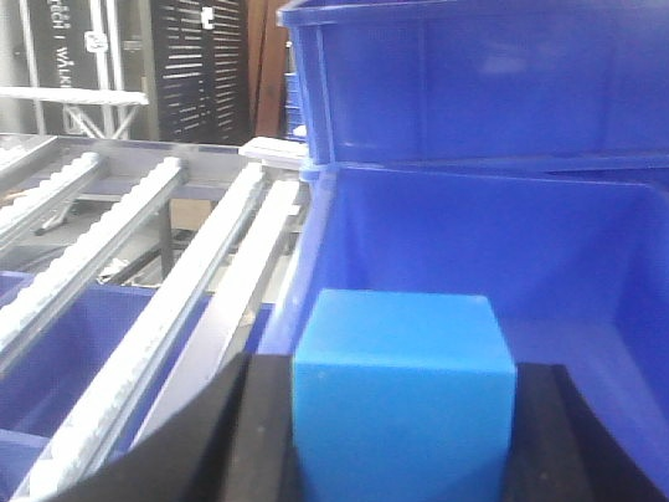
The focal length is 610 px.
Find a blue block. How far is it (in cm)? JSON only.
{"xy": [405, 423], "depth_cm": 9.8}
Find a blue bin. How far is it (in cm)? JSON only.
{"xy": [644, 285], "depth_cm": 60.8}
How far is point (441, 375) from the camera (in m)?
0.095
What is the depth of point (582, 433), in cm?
9.4
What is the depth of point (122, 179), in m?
1.119
